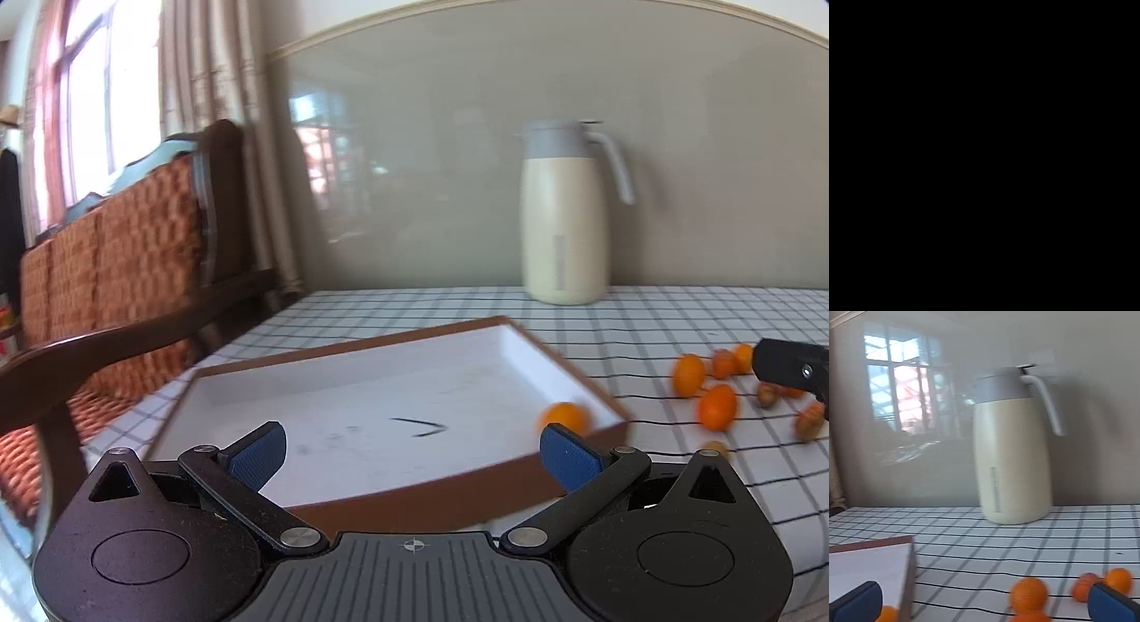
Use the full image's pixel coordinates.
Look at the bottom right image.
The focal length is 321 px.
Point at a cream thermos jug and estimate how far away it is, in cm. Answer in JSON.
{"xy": [1013, 454], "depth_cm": 53.4}
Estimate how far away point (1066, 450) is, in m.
0.633
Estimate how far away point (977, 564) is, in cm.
43.5
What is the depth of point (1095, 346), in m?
0.547
